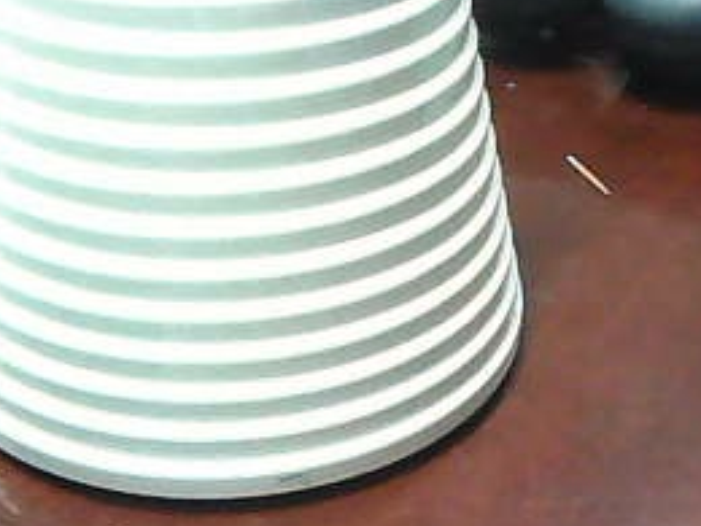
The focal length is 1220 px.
the spot at pixel (424, 505) camera distance - 297 millimeters
nearer to lens (the spot at pixel (589, 98) / the spot at pixel (49, 138)) - The spot at pixel (49, 138)
farthest of the spot at pixel (430, 354) and the spot at pixel (686, 236) - The spot at pixel (686, 236)
Euclidean the spot at pixel (424, 505)–the spot at pixel (241, 378) - 56 millimeters
the spot at pixel (241, 378) depth from viewpoint - 282 millimeters
the spot at pixel (20, 265) distance to camera - 285 millimeters
line length the spot at pixel (686, 236) to the spot at pixel (589, 98) - 111 millimeters
